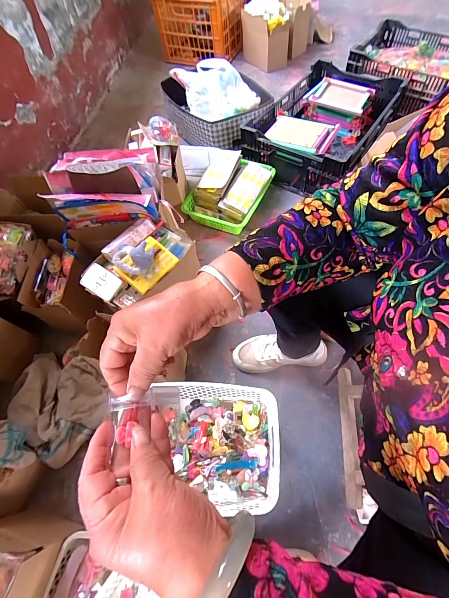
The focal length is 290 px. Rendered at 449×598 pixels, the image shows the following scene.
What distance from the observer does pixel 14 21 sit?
3.544ft

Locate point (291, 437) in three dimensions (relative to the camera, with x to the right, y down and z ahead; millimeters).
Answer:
(167, 325, 688)

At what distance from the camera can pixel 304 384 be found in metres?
0.741

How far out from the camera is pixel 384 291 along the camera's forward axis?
26.5 centimetres

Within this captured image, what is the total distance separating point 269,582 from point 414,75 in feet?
5.104

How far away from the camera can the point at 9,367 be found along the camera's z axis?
0.740 metres

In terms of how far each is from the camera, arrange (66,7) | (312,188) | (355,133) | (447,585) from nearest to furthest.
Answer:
(447,585), (312,188), (355,133), (66,7)

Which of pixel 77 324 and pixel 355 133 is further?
pixel 355 133

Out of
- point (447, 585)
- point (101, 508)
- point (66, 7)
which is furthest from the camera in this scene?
point (66, 7)

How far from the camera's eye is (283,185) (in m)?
1.090

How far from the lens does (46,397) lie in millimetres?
737

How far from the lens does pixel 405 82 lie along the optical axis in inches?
40.83

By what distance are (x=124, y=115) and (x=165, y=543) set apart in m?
1.839

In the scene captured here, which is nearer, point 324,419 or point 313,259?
point 313,259

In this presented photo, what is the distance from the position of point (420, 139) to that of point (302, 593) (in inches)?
12.59

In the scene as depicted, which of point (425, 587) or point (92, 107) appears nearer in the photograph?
point (425, 587)

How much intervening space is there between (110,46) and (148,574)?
91.92 inches

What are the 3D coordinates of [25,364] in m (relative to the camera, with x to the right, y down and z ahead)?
(-0.486, 0.159, 0.777)

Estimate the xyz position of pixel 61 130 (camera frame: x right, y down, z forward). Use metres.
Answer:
(-0.710, -0.756, 1.332)

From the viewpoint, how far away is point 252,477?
534 millimetres

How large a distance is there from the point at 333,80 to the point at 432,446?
4.831 feet

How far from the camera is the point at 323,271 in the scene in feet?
1.004

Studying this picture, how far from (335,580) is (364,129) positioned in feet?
4.935
